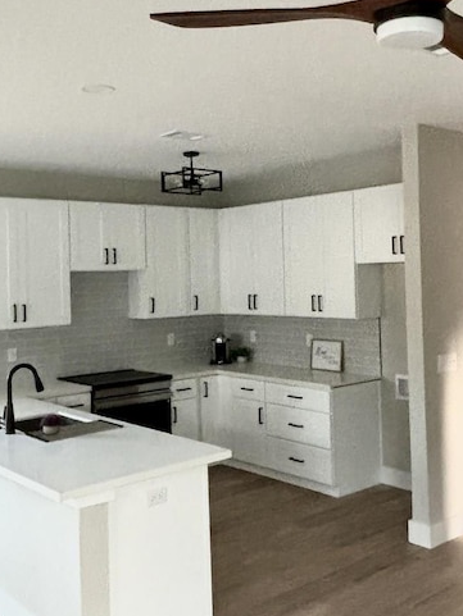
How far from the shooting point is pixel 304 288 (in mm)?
5919

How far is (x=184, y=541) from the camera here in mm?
3489

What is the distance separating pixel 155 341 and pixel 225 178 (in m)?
1.65

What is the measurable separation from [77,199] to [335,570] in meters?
3.65

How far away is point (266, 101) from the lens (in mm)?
3676

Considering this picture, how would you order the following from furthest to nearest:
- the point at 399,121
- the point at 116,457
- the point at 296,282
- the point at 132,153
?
the point at 296,282 > the point at 132,153 > the point at 399,121 > the point at 116,457

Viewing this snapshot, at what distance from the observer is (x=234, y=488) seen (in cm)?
583

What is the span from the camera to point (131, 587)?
10.8 feet

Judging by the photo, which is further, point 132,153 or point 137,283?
point 137,283

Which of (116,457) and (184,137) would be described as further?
(184,137)

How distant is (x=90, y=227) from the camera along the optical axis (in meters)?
5.89

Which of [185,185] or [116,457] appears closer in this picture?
[116,457]

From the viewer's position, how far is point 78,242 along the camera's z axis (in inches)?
229

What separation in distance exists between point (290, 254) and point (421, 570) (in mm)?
2756

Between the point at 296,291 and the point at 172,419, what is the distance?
4.94 ft

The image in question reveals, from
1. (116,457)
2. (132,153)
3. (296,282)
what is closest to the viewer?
(116,457)

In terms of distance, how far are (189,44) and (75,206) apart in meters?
3.25

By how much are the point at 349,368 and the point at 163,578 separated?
2968 millimetres

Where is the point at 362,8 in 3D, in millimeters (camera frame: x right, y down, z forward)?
(289, -662, 1545)

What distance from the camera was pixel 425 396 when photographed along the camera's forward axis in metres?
4.43

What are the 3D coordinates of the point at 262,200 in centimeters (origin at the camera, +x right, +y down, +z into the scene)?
(29, -103, 678)

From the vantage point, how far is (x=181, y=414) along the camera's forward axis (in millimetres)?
6225

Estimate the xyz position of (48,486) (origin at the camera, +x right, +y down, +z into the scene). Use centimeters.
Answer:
(-74, 72, 297)
